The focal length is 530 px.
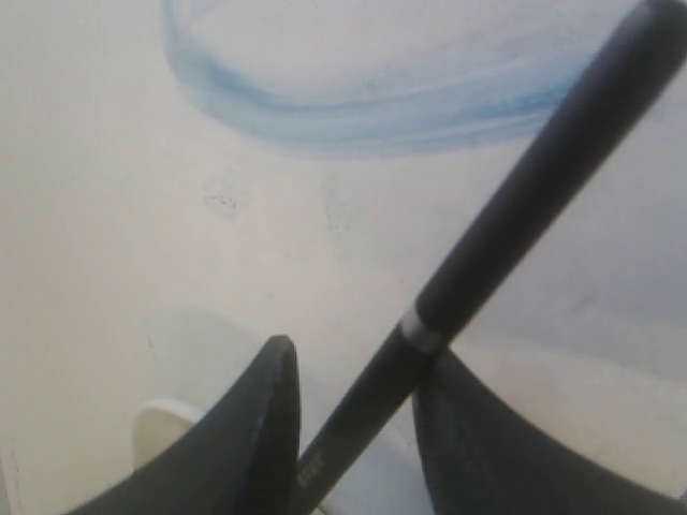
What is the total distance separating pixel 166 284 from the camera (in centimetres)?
22.4

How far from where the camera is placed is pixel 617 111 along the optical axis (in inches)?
3.72

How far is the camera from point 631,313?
110mm

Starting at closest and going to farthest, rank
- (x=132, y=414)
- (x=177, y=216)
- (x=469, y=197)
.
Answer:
(x=469, y=197), (x=177, y=216), (x=132, y=414)

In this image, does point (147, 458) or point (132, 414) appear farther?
point (132, 414)

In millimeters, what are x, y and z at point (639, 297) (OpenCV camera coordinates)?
(60, 13, 109)

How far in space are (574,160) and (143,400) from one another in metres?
0.233

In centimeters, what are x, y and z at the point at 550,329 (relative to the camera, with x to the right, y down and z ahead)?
(4.8, 2.2, 12.2)

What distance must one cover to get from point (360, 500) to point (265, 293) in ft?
0.244

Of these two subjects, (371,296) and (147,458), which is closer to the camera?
(371,296)

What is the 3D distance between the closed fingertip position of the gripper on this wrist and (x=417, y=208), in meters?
0.048

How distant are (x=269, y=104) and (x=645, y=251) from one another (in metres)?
0.110

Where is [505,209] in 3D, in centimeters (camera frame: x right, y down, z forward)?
(3.3, -0.5, 10.7)

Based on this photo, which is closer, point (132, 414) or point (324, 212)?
point (324, 212)

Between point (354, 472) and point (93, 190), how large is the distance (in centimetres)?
17.1

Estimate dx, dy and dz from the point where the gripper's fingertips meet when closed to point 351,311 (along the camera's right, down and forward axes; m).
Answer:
(0.001, -0.010, 0.040)

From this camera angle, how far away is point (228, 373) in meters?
0.208

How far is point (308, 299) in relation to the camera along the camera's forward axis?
0.171m

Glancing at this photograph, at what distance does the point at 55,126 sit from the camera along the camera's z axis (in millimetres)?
259

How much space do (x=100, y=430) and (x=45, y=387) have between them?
0.069 metres

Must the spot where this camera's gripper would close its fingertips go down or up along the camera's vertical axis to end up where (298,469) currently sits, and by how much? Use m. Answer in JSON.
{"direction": "down", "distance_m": 0.019}

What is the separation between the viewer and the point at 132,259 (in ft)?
0.780

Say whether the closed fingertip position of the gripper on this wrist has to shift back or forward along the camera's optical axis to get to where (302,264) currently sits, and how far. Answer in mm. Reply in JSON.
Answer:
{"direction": "forward", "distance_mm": 50}

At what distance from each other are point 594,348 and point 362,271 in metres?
0.063

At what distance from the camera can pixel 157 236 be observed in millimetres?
221

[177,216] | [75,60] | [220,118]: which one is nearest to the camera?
[220,118]

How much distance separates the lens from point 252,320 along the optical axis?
0.629 feet
